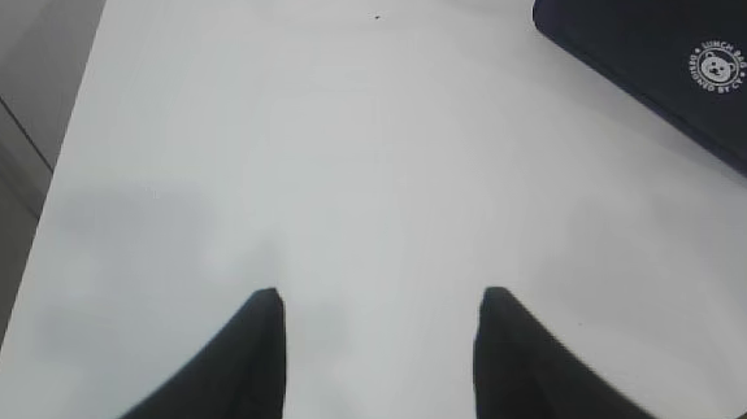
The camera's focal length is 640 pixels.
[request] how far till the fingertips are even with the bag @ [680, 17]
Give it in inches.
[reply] around 10.4 inches
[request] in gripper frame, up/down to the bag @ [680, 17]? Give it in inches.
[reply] up 0.8 inches
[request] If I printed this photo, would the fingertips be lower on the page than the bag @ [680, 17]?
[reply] yes
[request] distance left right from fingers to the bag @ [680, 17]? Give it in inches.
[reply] right 6.7 inches
